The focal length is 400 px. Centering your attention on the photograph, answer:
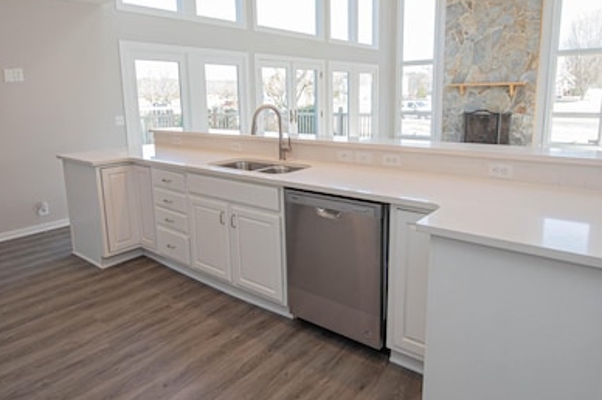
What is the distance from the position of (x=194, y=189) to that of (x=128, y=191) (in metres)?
0.82

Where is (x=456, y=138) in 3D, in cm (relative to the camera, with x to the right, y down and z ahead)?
(335, -135, 853)

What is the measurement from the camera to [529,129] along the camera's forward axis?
7.65 metres

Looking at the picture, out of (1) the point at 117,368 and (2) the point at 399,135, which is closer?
(1) the point at 117,368

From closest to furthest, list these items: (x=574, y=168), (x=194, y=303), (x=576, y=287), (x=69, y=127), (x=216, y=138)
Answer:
(x=576, y=287), (x=574, y=168), (x=194, y=303), (x=216, y=138), (x=69, y=127)

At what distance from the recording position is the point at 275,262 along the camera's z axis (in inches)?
95.7

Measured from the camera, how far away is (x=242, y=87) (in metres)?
6.04

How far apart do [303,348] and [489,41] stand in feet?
25.3

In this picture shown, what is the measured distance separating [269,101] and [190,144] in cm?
304

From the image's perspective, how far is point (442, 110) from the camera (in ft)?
28.0

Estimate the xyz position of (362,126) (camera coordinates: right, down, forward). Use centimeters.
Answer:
(135, -165, 873)

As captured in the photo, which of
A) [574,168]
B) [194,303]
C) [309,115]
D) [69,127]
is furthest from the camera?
[309,115]

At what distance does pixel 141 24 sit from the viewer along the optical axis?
185 inches

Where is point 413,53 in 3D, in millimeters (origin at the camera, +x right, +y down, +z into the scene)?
(2544, -3338, 8802)

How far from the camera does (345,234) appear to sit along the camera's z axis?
206 centimetres

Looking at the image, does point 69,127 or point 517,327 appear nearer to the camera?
point 517,327

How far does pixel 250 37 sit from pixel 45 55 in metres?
2.88

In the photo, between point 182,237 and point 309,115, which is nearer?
point 182,237

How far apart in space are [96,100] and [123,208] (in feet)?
6.09

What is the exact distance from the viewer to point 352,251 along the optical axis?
206cm

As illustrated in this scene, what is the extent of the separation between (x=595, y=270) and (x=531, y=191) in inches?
33.0

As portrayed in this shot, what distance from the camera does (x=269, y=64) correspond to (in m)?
6.38

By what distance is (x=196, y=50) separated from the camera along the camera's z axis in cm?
528
